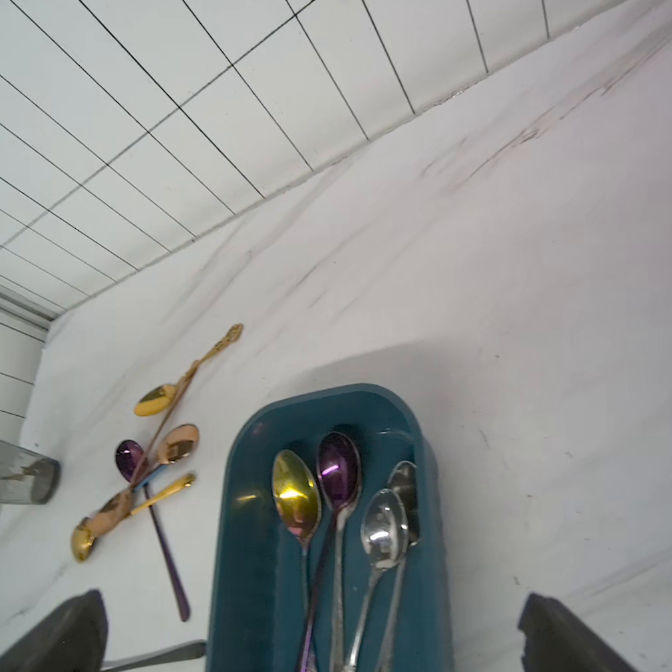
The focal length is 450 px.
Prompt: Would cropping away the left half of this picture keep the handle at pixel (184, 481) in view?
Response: no

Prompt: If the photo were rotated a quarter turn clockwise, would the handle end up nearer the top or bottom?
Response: top

